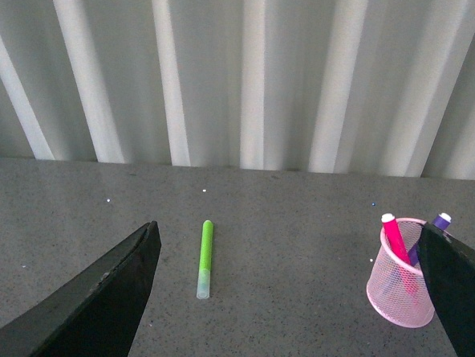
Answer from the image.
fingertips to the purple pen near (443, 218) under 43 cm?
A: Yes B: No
A: Yes

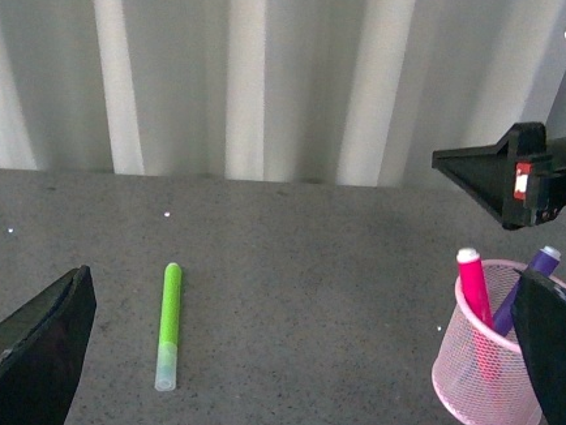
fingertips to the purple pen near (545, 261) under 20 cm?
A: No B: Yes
A: No

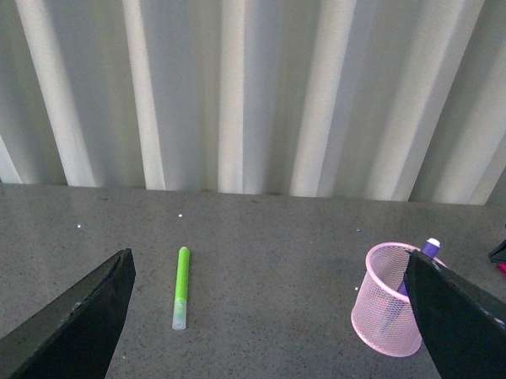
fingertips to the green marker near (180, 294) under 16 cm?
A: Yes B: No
B: No

